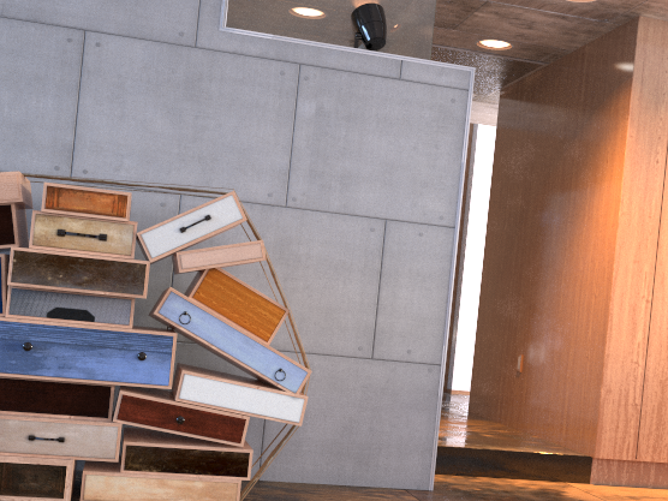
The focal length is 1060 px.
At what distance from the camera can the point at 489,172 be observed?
1041 centimetres

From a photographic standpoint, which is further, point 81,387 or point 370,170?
point 370,170

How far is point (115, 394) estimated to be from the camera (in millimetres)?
5017

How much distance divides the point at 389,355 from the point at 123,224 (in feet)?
5.23

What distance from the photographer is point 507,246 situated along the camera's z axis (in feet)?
25.7

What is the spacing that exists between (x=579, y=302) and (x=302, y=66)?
2.37 m

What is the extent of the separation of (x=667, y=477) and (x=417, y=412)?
6.02 feet

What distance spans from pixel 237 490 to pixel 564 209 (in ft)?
11.1

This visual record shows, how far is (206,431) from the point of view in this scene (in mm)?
4348

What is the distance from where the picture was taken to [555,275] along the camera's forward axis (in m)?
6.86

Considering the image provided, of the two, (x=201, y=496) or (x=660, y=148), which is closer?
(x=201, y=496)

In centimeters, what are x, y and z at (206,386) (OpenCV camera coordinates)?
(-52, 56, 437)

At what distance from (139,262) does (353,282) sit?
1.29m

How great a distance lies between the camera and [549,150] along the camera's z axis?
7231 millimetres

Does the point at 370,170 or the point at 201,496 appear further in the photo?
the point at 370,170

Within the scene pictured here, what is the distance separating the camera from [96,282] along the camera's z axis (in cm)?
426

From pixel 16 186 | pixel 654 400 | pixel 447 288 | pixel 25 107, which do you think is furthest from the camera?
pixel 654 400

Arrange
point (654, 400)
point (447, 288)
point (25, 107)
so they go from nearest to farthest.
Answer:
point (25, 107), point (447, 288), point (654, 400)

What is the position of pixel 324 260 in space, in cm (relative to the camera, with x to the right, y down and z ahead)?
(-4, 5, 523)

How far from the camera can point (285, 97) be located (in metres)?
5.22

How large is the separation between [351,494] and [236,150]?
1724 millimetres

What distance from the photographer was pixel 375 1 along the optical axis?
5433 mm

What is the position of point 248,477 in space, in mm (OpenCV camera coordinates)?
(-354, 938, 4375)
